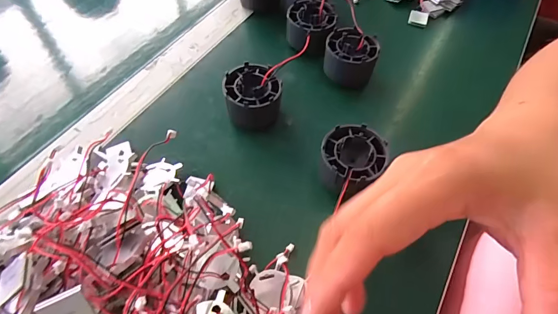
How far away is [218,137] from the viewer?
0.315 meters

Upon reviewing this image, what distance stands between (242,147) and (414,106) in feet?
1.491

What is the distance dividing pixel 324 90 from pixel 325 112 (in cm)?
2.9

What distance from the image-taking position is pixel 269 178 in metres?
0.294

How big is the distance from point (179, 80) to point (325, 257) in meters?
0.275

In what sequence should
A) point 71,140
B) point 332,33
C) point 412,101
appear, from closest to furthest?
point 71,140
point 332,33
point 412,101

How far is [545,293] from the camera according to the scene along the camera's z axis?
11.1 centimetres

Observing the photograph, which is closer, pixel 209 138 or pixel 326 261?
pixel 326 261

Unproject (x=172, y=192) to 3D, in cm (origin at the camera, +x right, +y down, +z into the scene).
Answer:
(-8.5, 2.8, 27.6)

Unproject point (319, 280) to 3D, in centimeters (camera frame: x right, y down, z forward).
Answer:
(1.6, 4.8, 13.6)

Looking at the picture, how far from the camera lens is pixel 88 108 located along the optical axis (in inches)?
13.14

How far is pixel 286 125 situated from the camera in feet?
1.076

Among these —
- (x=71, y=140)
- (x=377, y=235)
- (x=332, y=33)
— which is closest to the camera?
(x=377, y=235)

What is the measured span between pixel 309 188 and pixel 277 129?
0.225 feet

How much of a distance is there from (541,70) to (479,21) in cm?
31.5

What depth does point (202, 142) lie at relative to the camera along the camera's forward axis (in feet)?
1.027

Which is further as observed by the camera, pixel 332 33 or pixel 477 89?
pixel 477 89

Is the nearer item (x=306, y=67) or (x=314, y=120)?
(x=314, y=120)

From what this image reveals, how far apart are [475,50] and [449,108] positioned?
11.6 cm

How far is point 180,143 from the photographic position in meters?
0.312

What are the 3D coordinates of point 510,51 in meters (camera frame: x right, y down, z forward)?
(0.371, -0.168, 0.552)

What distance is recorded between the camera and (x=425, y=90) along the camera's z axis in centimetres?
62.4

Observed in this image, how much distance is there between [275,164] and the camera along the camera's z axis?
303 millimetres
